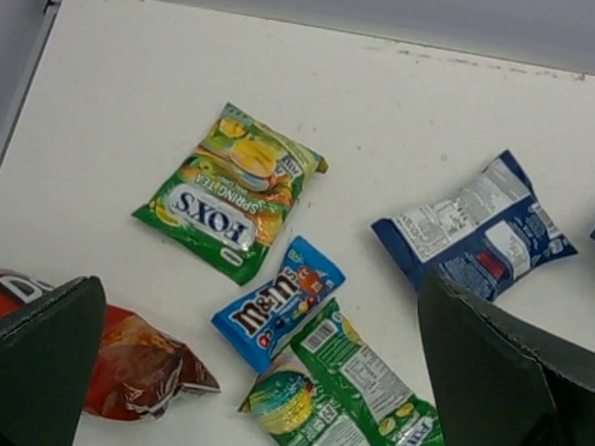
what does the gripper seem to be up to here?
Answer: picking up or sorting snack packets
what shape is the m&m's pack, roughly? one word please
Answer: rectangular
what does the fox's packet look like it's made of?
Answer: it looks like it's made of thin, shiny plastic film.
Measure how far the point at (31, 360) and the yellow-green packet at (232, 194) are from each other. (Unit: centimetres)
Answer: 43.7
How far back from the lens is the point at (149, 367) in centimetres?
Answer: 38.3
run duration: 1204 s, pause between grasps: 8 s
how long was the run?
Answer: the run lasted 1204 s.
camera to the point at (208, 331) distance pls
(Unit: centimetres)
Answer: 51.3
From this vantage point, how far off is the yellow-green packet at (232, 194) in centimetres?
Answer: 54.1
